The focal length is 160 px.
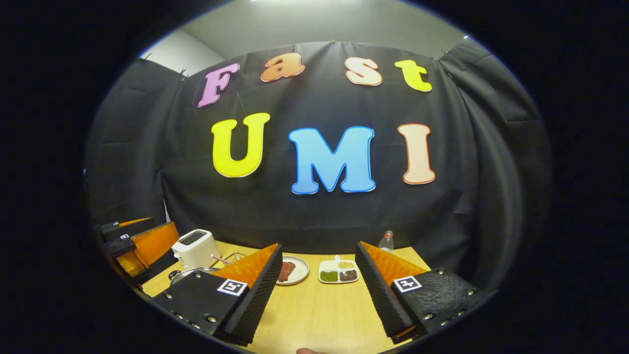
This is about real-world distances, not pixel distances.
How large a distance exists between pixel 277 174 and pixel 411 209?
0.605 meters

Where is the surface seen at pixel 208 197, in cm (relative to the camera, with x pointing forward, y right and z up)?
(68.4, -56.0, -10.1)

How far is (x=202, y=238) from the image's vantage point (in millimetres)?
466

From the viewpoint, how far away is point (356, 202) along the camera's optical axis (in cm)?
61.4

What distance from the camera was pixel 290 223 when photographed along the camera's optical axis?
2.145ft

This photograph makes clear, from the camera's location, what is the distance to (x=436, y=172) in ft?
1.818

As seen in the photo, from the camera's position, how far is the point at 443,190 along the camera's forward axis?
21.91 inches

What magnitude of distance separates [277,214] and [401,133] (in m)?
0.661

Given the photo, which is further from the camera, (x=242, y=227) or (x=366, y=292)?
(x=242, y=227)

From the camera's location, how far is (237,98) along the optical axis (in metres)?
0.617

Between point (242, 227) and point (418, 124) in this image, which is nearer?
point (418, 124)

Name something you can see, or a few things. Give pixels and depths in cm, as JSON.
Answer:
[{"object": "small bottle", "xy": [387, 241], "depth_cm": 46.0}, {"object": "white toaster", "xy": [196, 247], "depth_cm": 41.6}]

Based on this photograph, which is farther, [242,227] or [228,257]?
[242,227]

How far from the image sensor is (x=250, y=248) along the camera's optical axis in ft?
2.229

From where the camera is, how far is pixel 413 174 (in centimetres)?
57.1

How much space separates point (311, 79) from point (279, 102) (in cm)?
18.9

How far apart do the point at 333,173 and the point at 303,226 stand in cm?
28.6

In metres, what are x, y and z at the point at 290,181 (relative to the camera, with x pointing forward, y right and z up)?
(0.630, -0.101, -0.004)
